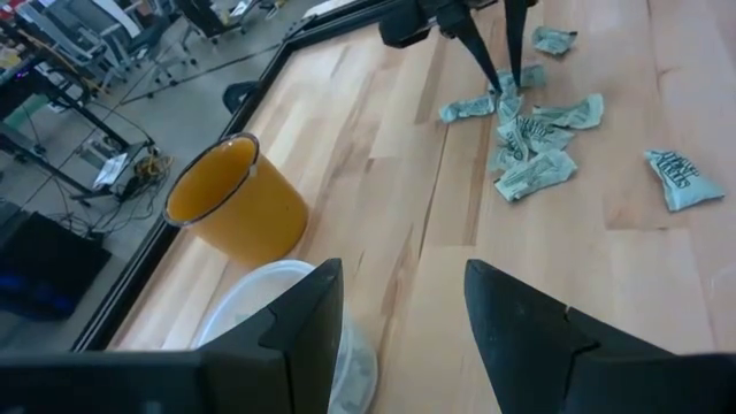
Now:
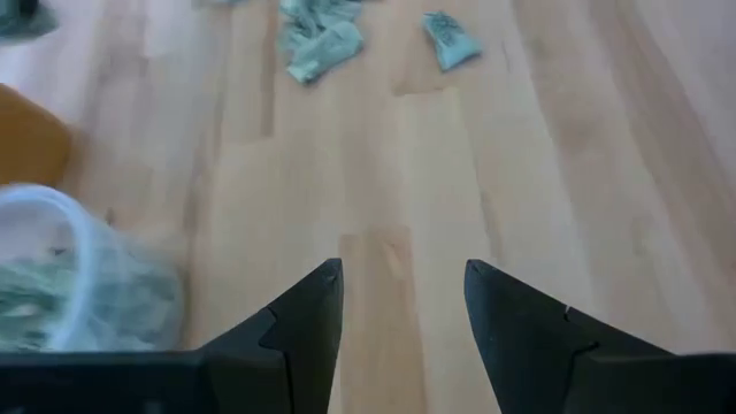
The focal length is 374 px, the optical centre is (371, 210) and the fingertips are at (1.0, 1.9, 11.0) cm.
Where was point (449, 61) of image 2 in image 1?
[679, 202]
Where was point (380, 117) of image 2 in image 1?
[590, 247]
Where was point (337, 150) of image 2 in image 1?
[539, 271]
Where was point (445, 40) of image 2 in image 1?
[676, 181]
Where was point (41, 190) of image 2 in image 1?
[294, 263]
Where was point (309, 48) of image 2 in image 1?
[520, 170]
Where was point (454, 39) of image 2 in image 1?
[688, 181]
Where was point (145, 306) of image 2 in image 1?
[351, 379]
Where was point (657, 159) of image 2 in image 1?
out of view
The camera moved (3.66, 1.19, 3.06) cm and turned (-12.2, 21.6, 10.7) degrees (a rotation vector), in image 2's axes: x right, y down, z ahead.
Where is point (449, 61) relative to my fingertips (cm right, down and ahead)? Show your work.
Match in image 1: (679, 202)
Lens distortion: small, but the shift is too small to rely on once the turn is undone
Depth by eye ~ 24.7 cm
Right of the camera = (x - centre x) * depth / focal length = (449 - 371) * 24.7 / 374 = 5.2 cm
Down from the camera = (y - centre y) * depth / focal length = (61 - 210) * 24.7 / 374 = -9.8 cm
Offset = (right, down, depth) - fingertips = (5.2, -9.8, 24.7) - (1.0, 1.9, 11.0) = (4.2, -11.7, 13.7) cm
Between the fingers? no
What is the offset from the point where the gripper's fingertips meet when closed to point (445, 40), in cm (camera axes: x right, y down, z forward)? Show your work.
Match in image 1: (676, 181)
Lens distortion: small, but the shift is too small to rely on once the turn is undone
Depth by eye ~ 24.8 cm
Right of the camera = (x - centre x) * depth / focal length = (445 - 371) * 24.8 / 374 = 4.9 cm
Down from the camera = (y - centre y) * depth / focal length = (40 - 210) * 24.8 / 374 = -11.3 cm
Offset = (right, down, depth) - fingertips = (4.9, -11.3, 24.8) - (1.0, 1.9, 11.0) = (3.9, -13.2, 13.8) cm
Between the fingers? no
